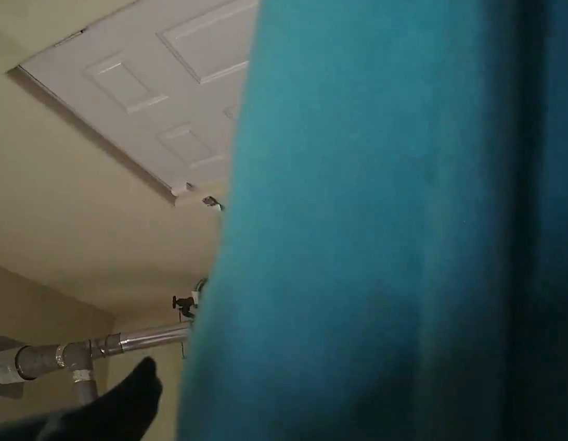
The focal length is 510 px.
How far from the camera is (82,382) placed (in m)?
2.15

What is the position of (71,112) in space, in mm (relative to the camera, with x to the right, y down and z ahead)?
(-706, -363, 1699)

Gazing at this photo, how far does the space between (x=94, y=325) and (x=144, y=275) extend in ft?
2.04

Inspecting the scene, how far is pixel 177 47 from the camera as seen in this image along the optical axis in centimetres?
148.5

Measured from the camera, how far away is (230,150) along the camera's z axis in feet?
6.25

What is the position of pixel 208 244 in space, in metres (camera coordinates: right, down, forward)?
(-0.365, 0.110, 2.472)

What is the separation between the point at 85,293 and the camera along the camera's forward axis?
9.628 ft

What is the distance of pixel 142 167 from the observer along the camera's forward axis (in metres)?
1.98

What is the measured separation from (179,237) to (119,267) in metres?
0.47

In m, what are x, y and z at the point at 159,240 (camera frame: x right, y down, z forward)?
(-0.593, 0.088, 2.428)

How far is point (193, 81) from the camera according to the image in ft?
5.27

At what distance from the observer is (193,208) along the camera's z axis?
7.145 ft

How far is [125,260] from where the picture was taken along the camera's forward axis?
2.59m

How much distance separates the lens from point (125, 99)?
166.5cm
